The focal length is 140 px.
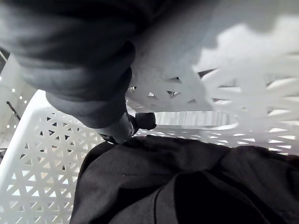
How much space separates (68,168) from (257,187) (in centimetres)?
18.6

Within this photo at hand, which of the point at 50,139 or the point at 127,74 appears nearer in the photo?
the point at 127,74

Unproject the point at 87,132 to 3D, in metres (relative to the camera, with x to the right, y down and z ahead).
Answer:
(-0.076, 0.020, 0.183)

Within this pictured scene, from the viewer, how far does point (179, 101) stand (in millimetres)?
83

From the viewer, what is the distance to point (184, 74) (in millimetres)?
64

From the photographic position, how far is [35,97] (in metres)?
0.137

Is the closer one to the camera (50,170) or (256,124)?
(256,124)

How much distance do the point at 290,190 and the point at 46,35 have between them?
138mm

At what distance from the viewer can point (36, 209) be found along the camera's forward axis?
147mm

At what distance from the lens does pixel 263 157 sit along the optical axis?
0.315 feet

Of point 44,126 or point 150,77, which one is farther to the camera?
point 44,126

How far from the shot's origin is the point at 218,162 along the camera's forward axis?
10.9 centimetres

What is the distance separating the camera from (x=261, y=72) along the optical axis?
5.3 centimetres

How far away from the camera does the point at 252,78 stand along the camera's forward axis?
0.185 feet

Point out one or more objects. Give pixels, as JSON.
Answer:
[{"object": "black cloth", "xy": [186, 186]}]

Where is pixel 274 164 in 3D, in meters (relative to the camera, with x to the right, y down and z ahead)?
(0.084, 0.031, 0.092)

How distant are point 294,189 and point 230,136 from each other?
45 mm

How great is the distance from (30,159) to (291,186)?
216 mm
